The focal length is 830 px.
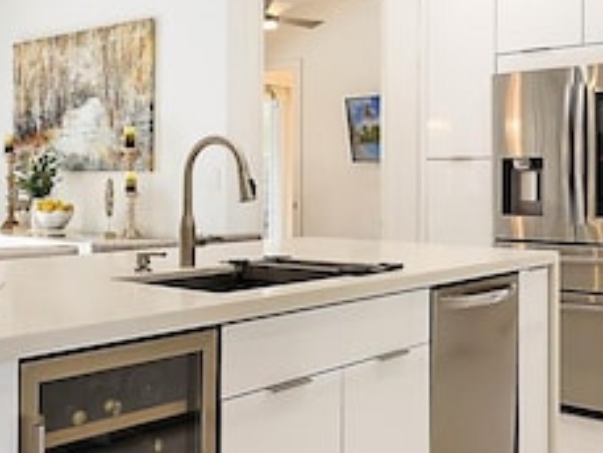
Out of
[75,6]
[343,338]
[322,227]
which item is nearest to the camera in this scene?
[343,338]

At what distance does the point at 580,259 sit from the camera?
4313mm

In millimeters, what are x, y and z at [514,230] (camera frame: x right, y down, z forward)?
(1069, 11, 4499)

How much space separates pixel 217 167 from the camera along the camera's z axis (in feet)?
16.5

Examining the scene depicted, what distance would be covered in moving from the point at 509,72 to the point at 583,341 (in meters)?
1.41

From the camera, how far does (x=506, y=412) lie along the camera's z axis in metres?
2.76

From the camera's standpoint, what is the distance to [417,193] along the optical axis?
5.00 metres

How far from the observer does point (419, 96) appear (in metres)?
4.95

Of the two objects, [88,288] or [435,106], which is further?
[435,106]

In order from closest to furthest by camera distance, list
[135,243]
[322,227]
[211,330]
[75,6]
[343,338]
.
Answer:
[211,330], [343,338], [135,243], [75,6], [322,227]

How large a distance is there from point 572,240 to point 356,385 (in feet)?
8.48

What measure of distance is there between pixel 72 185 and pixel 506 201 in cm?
305

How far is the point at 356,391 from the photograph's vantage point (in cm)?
205

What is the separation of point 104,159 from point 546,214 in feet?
9.56

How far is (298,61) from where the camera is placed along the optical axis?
700 centimetres

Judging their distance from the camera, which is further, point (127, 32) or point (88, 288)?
point (127, 32)

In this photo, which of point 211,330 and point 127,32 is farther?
point 127,32

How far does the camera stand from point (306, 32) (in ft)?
22.9

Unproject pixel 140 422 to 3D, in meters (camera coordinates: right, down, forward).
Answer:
(-0.29, 0.35, 1.47)

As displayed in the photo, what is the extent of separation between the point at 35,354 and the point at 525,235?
3562 mm

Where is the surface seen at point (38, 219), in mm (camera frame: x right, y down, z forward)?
(-1838, -46, 5547)

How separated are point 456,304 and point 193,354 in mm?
1101

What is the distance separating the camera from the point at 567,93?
4264 millimetres
